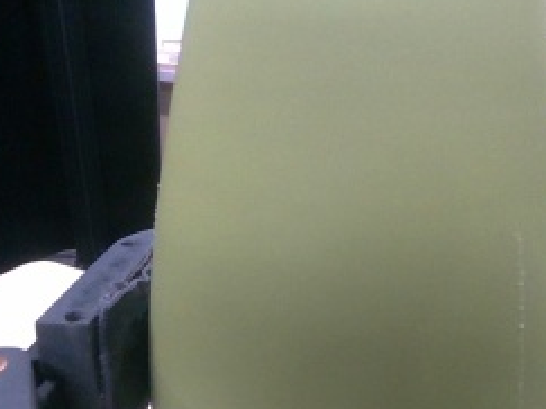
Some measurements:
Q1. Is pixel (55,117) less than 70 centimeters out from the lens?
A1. no

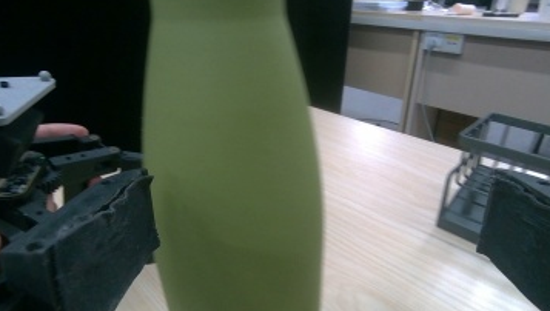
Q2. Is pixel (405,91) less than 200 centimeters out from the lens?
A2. yes

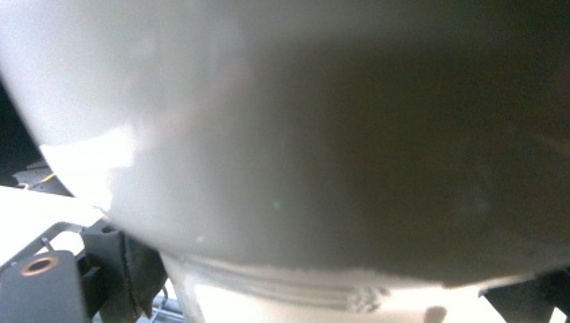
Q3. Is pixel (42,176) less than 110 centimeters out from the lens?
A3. no

